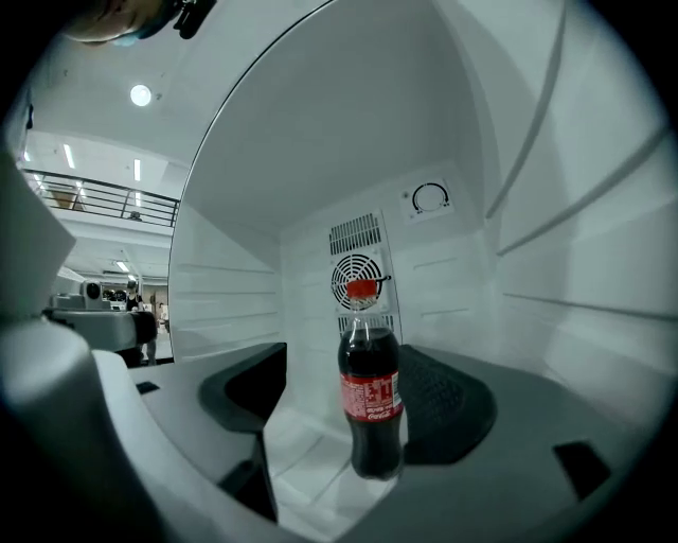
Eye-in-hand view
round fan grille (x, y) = (345, 270)
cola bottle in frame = yes
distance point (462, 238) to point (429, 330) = 12 centimeters
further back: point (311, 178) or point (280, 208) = point (280, 208)
